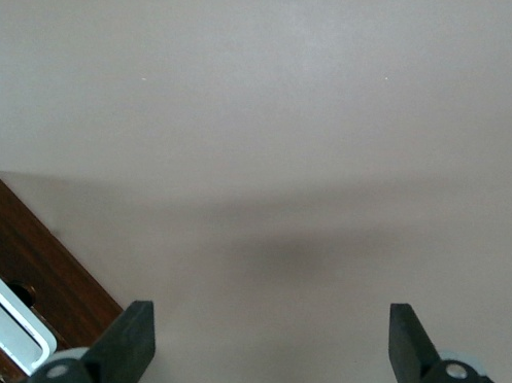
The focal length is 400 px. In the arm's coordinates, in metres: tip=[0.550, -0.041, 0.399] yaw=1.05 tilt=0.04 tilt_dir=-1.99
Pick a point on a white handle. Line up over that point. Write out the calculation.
White handle: at (2, 317)
Where the gripper would land: (299, 148)
Gap right in the image ≈ -0.319 m
Gap up in the image ≈ -0.160 m
Image right, in the arm's axes = (cos(yaw), sin(yaw)) = (cos(1.05), sin(1.05)) = (0.498, 0.867)
Image up, in the arm's axes = (-sin(yaw), cos(yaw)) = (-0.867, 0.498)
Move = gap right × image right + gap up × image up = -0.319 × (0.498, 0.867) + (-0.160) × (-0.867, 0.498) = (-0.020, -0.356) m
Goal = tip + move = (0.550, -0.041) + (-0.020, -0.356) = (0.530, -0.397) m
Length of the move = √((-0.020)² + (-0.356)²) = 0.357 m
Lined up already (within 0.02 m)? 0.357 ≥ 0.02, so no
